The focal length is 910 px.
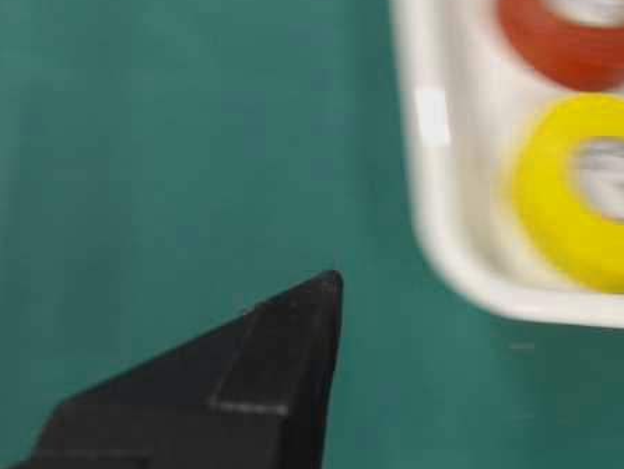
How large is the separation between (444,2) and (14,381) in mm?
227

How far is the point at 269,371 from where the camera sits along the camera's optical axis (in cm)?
10.3

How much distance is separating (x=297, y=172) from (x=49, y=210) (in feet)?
0.286

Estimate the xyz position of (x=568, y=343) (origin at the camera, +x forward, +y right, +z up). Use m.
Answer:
(0.317, 0.090, -0.038)

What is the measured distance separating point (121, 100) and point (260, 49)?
59mm

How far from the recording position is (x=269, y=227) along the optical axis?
31.8cm

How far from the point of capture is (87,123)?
1.067 ft

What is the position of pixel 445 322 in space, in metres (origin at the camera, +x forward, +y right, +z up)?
(0.313, 0.046, -0.030)

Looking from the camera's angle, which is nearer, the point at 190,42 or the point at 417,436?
the point at 417,436

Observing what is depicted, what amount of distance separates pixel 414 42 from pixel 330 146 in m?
0.050

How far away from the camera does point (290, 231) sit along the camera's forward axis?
31.9cm

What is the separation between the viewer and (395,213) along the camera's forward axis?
0.330 m

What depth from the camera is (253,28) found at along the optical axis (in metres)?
0.359

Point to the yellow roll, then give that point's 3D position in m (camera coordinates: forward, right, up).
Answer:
(613, 188), at (0.349, 0.116, 0.018)

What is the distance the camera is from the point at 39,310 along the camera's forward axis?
0.290 meters

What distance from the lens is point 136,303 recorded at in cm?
29.6
